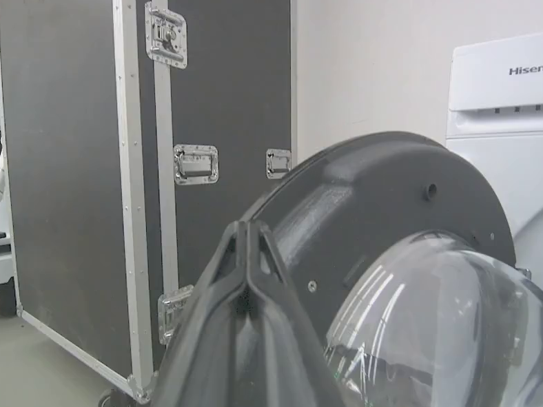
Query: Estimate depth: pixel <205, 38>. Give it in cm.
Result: The depth is 69.3 cm.
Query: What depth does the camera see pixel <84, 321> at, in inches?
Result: About 30.3 in from the camera.
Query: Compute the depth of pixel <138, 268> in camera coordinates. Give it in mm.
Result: That's 608 mm.
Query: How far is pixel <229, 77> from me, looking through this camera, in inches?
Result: That's 29.2 in.
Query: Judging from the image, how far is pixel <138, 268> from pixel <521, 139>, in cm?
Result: Just about 62.8 cm.
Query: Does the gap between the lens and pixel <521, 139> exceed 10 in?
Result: yes
